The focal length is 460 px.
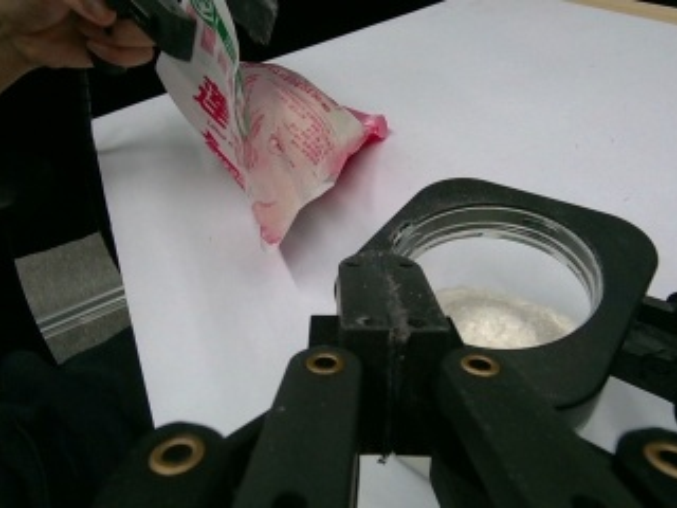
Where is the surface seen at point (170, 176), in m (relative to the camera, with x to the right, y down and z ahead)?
(-0.133, -0.061, 0.360)

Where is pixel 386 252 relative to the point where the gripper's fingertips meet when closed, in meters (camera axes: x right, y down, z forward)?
(0.007, -0.009, 0.016)

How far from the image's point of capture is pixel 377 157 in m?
0.329

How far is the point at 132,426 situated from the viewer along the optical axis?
30.6 cm

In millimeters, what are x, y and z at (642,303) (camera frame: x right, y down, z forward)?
(75, 12, 114)

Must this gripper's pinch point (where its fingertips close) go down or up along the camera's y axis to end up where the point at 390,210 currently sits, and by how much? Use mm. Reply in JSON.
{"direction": "up", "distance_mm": 35}

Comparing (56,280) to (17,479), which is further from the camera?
(56,280)

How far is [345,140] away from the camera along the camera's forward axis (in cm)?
30.4

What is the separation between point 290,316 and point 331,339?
0.150 m

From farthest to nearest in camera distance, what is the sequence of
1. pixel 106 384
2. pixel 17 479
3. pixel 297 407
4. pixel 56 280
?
pixel 56 280 → pixel 106 384 → pixel 17 479 → pixel 297 407

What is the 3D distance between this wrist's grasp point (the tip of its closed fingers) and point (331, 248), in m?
0.158

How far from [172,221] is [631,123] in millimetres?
316

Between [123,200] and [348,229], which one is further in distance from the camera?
[123,200]

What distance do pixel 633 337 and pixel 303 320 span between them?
15.4 cm

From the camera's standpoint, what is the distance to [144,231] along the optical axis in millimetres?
313

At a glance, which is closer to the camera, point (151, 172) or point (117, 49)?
point (117, 49)

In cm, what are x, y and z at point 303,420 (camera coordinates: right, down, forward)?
(-0.5, 2.2, 6.0)

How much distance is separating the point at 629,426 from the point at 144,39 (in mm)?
330

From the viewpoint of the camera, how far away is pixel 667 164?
0.272 metres

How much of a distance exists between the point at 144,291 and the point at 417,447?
0.755 feet

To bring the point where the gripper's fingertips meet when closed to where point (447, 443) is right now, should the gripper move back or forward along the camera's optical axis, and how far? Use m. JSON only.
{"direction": "back", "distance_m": 0.041}

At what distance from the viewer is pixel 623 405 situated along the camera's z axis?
0.178 meters

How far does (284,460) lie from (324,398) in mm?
13

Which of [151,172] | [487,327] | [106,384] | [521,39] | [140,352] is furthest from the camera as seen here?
[521,39]

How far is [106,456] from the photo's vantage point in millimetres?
291

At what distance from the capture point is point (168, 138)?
40.9cm

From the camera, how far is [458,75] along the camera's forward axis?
40.0 cm
